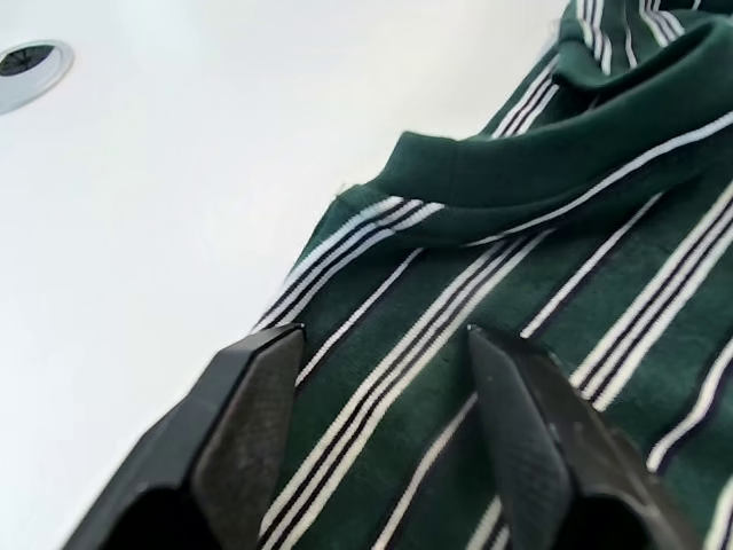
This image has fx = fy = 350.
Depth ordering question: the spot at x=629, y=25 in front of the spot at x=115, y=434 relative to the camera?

No

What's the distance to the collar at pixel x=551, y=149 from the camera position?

10.4 centimetres

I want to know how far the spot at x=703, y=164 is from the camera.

10.3 centimetres

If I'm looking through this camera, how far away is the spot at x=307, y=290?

10.7 centimetres

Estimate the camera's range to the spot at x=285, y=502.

8.5 centimetres

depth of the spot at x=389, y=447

8.9 centimetres

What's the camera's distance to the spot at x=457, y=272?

10.7 centimetres

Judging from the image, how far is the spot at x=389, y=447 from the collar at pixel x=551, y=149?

9.8 centimetres

